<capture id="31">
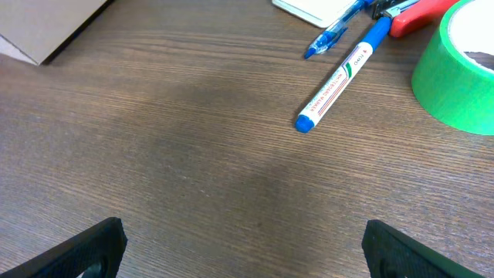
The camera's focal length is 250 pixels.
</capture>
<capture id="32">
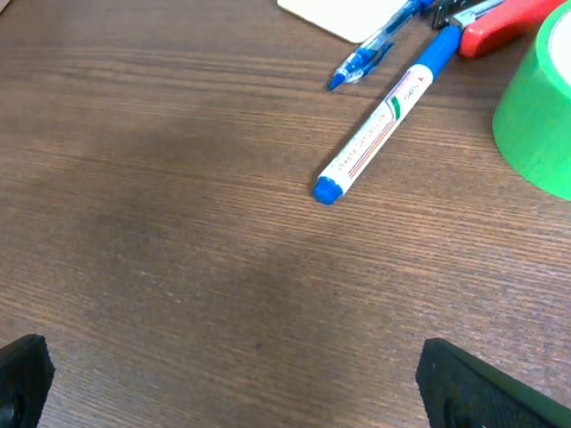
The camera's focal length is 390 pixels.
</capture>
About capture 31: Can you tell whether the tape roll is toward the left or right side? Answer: right
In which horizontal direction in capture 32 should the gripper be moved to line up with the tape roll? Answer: right
